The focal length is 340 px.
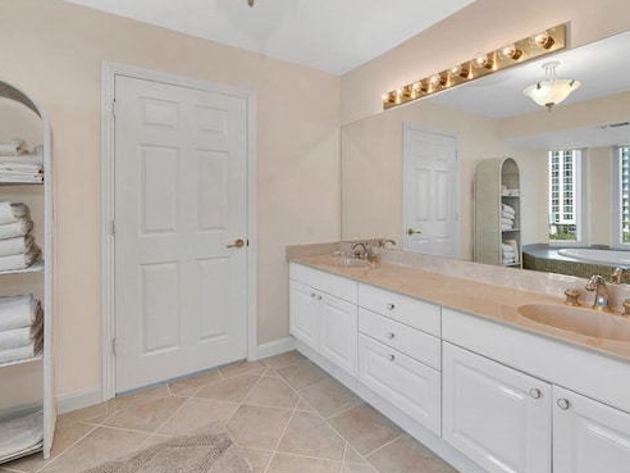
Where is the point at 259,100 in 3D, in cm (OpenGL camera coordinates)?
(-44, 110, -271)

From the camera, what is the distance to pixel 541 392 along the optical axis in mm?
1177

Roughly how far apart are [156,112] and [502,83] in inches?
86.3

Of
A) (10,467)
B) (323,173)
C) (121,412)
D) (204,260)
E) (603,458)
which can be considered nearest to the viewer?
(603,458)

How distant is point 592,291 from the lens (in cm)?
146

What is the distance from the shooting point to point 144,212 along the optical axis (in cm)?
234

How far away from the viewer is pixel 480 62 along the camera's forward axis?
1834 mm

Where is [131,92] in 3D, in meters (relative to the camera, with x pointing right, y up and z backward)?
(-1.20, 0.95, -2.26)

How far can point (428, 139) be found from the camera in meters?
2.35

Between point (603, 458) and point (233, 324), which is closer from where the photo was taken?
point (603, 458)

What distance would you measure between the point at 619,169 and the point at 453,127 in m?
0.91

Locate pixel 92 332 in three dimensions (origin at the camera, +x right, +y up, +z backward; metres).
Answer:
(-1.40, -0.61, -2.22)

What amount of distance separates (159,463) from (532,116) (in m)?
2.61

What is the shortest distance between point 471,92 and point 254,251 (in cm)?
190

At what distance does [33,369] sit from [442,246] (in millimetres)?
2635

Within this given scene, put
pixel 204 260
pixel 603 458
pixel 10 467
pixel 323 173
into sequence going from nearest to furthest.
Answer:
1. pixel 603 458
2. pixel 10 467
3. pixel 204 260
4. pixel 323 173

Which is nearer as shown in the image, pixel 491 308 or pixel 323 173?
pixel 491 308

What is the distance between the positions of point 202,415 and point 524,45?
2.73m

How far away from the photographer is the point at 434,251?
7.62 ft

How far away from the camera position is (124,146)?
225 centimetres

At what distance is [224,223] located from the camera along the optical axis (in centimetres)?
262

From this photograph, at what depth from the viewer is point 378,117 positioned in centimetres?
270

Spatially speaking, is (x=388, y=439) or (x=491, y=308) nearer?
(x=491, y=308)
